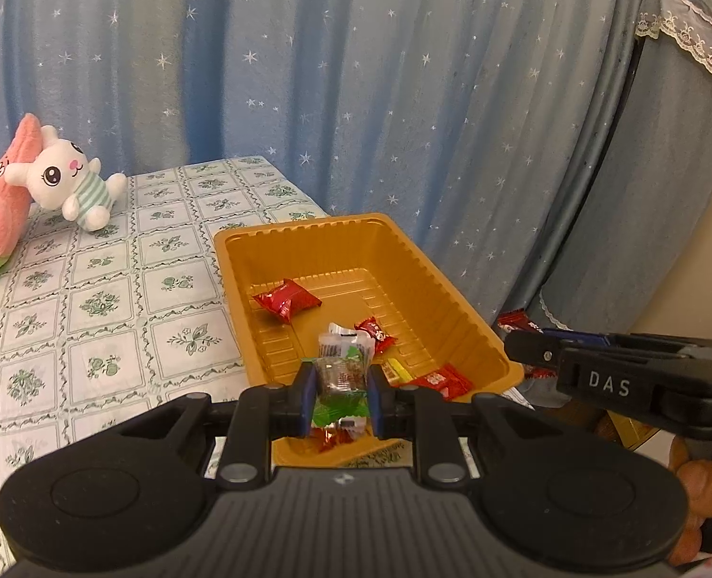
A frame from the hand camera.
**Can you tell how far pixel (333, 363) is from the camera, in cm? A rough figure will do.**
Roughly 15cm.

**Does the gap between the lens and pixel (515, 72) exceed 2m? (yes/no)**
No.

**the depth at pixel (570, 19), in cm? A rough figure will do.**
Roughly 65cm.

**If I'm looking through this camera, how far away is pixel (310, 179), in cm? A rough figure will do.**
Roughly 86cm.

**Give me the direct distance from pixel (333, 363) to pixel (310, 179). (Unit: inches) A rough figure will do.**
Roughly 31in.

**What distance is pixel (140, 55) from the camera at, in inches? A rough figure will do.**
Roughly 18in.

